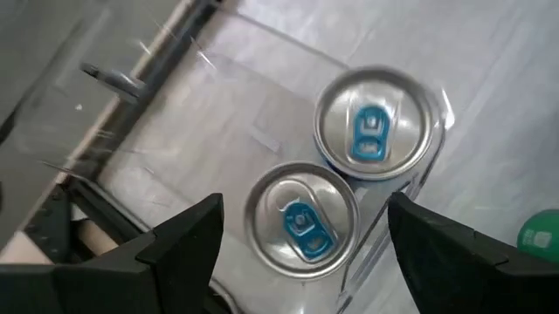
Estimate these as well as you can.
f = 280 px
<question>To grasp the can at column 301, row 212, what opening width is needed?</question>
<answer>5.3 cm</answer>
<question>Quick one: depth of the can at column 301, row 212?</question>
<answer>13.3 cm</answer>
